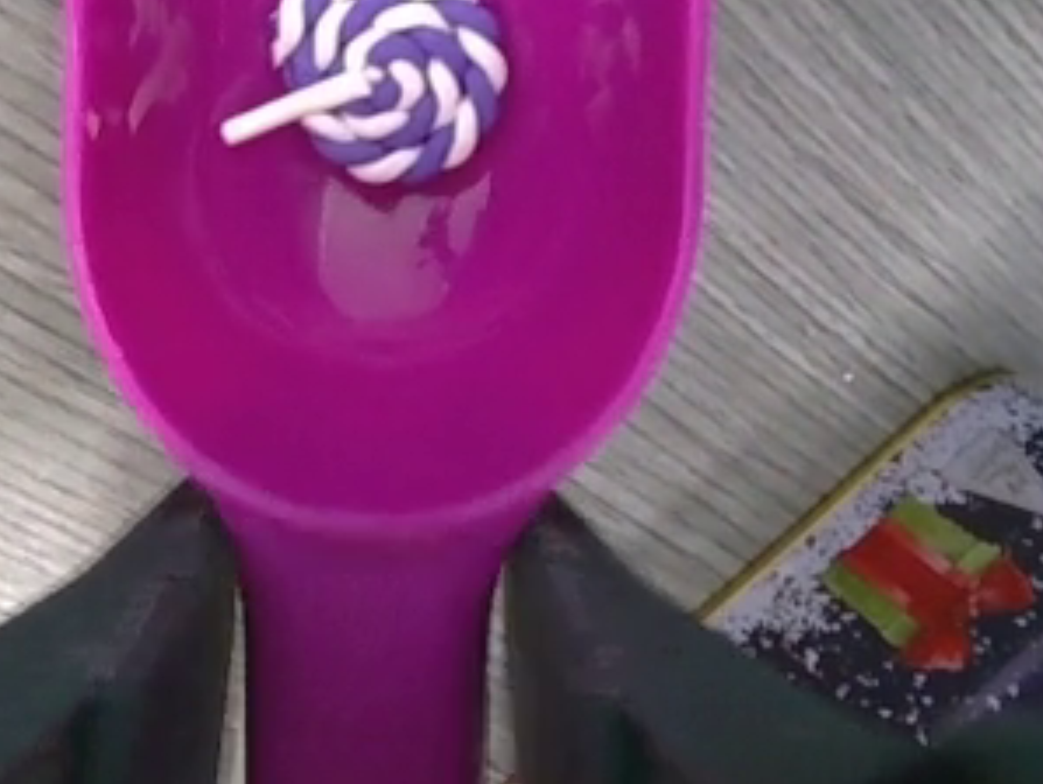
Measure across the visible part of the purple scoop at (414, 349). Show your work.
Real size ≈ 4.8 cm
Opposite edges: (103, 349), (663, 349)
Size in the image = 663 − 103 = 560 px
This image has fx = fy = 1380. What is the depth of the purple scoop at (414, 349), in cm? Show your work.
Distance = focal length × real size ÷ size in the image = 1380 × 4.8 ÷ 560 = 11.8 cm
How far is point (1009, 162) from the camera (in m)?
0.195
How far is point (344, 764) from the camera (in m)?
0.121
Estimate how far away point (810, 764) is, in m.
0.073
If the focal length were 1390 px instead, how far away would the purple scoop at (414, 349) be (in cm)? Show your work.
Distance = focal length × real size ÷ size in the image = 1390 × 4.8 ÷ 560 = 11.9 cm
